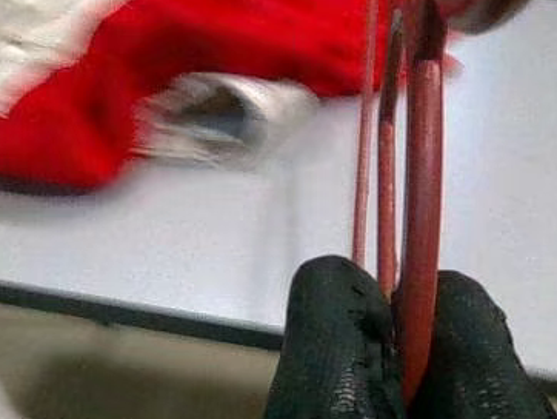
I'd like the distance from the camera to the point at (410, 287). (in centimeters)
7.2

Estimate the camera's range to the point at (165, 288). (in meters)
0.312

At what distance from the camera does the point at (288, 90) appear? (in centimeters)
46.8

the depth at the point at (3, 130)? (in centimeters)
38.4

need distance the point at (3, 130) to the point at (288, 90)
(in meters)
0.191

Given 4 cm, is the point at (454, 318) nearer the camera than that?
No

